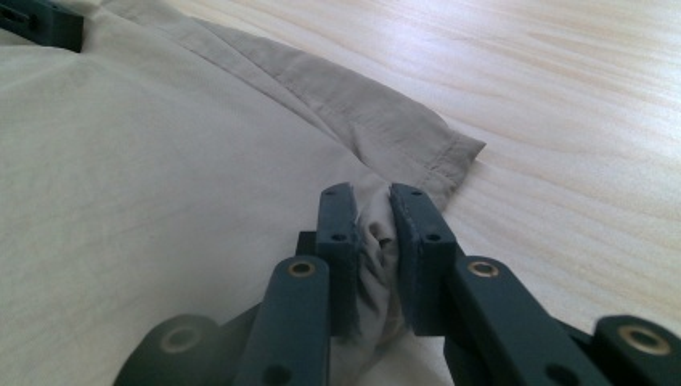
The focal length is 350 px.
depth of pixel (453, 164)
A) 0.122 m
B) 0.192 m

A) 0.122 m

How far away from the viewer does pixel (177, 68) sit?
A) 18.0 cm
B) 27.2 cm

A) 18.0 cm

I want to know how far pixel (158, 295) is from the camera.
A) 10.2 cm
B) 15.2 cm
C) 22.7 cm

A) 10.2 cm

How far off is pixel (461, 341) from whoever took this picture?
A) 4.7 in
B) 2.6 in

B) 2.6 in

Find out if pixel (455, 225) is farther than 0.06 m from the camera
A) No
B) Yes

B) Yes

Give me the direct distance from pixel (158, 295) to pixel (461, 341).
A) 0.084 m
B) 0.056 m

A) 0.084 m

